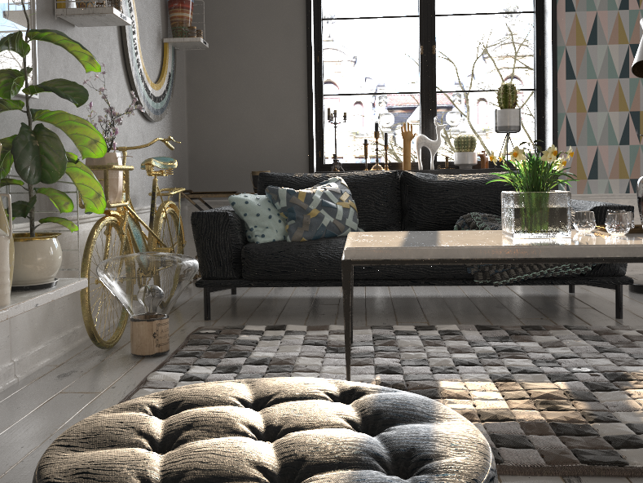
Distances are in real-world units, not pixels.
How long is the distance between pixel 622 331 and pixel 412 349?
103 cm

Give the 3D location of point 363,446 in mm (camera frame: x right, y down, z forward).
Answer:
(62, 305, 1100)

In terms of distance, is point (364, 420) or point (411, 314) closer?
point (364, 420)

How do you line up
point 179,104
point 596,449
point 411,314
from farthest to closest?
point 179,104, point 411,314, point 596,449

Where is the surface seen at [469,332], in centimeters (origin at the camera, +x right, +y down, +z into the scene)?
(69, 42, 341)

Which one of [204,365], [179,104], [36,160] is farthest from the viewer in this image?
[179,104]

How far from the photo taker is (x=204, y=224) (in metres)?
3.84

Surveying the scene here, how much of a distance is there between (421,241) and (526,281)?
50.4 inches

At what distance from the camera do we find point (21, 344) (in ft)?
9.26

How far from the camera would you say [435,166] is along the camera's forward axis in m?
5.57

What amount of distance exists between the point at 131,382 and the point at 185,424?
1602 millimetres

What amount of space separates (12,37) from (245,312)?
216 cm

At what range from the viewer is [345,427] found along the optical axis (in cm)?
122

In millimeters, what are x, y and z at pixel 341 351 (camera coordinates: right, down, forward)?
(86, 463, 3093)

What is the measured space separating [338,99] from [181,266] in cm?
3371

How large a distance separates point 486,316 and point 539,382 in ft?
4.15

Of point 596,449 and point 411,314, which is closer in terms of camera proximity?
point 596,449

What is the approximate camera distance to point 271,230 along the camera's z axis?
3.96 meters

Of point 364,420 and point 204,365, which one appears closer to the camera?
point 364,420

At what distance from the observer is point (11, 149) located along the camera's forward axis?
7.49 feet

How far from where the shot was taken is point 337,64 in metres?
35.7

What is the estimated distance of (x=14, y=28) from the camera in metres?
2.69

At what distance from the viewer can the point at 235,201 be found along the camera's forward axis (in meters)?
3.96
